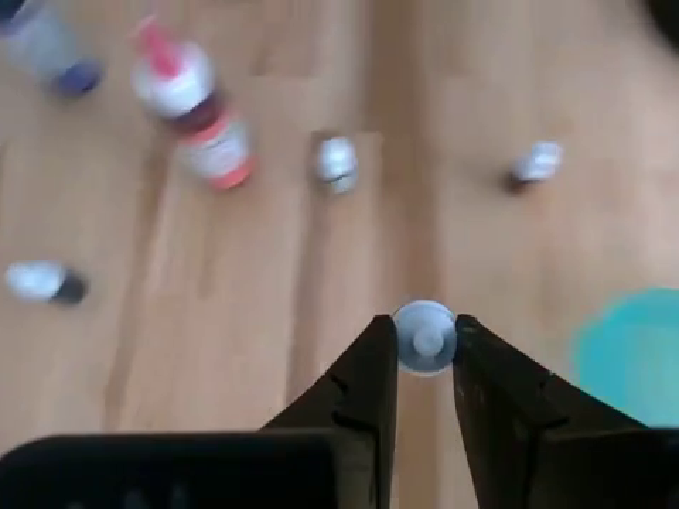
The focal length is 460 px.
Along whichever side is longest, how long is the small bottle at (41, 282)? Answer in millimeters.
It comes to about 42mm.
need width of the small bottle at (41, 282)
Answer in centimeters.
Looks like 2.3cm.
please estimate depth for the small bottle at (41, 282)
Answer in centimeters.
About 23.6cm.
